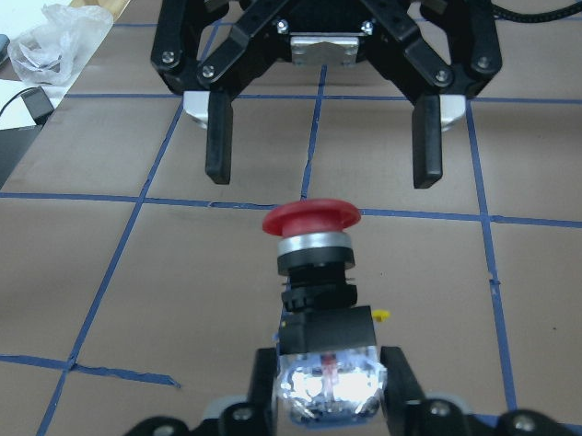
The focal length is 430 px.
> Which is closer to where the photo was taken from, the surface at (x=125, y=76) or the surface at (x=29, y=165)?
The surface at (x=29, y=165).
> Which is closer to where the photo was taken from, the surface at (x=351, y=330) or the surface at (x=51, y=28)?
The surface at (x=351, y=330).
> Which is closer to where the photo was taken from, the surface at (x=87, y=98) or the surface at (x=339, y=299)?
The surface at (x=339, y=299).
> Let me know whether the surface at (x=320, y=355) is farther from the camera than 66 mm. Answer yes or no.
Yes.
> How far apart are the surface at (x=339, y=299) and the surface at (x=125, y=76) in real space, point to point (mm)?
793 mm.
